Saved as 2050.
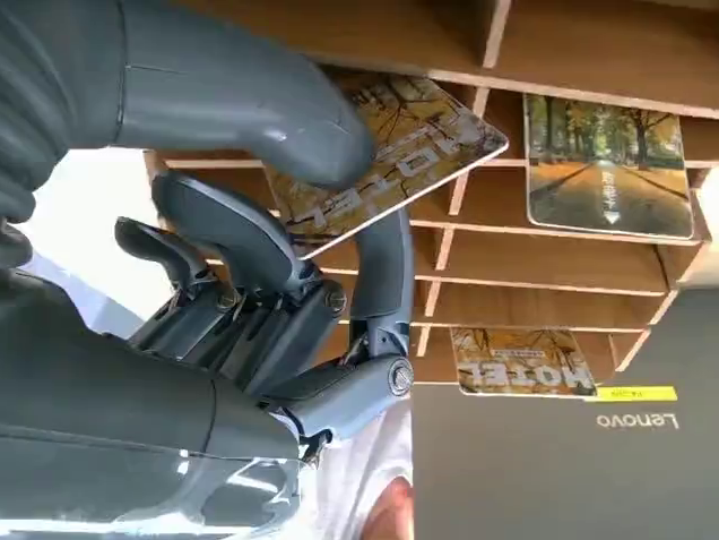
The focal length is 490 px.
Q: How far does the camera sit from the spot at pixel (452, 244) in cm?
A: About 20.5 centimeters
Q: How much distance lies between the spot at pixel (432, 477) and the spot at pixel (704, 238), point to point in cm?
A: About 26.6 centimeters
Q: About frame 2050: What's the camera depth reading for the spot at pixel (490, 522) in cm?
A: About 35.0 centimeters
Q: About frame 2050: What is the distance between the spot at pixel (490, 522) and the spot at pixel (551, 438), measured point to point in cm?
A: About 8.3 centimeters
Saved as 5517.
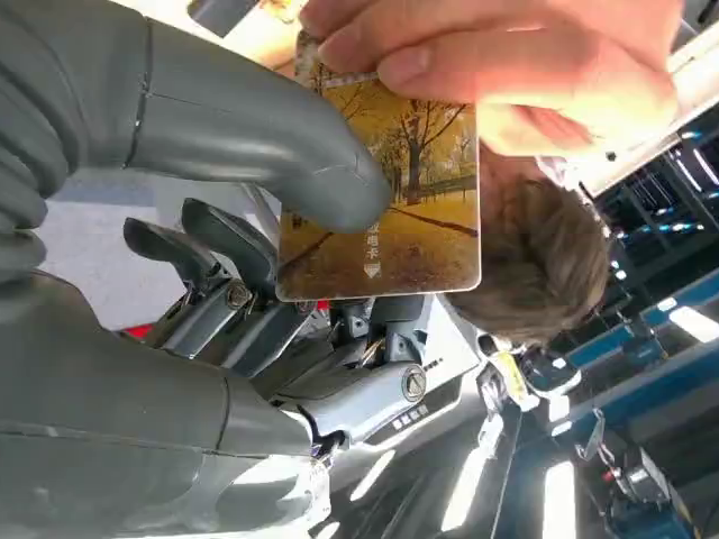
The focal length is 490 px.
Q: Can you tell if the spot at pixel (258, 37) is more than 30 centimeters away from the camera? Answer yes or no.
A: Yes
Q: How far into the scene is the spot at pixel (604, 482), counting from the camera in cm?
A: About 198.7 centimeters
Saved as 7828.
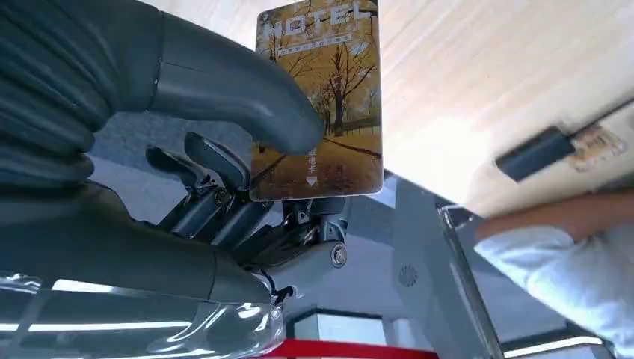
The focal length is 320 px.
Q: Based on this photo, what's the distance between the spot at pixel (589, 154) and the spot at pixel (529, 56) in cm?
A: About 13.0 centimeters
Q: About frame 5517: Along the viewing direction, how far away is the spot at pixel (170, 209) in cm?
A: About 151.7 centimeters
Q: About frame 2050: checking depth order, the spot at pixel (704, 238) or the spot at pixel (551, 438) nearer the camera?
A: The spot at pixel (704, 238)
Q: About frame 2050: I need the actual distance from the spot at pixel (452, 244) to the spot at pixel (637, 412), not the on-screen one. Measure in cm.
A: About 29.0 centimeters
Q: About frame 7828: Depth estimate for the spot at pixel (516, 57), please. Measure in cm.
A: About 20.2 centimeters
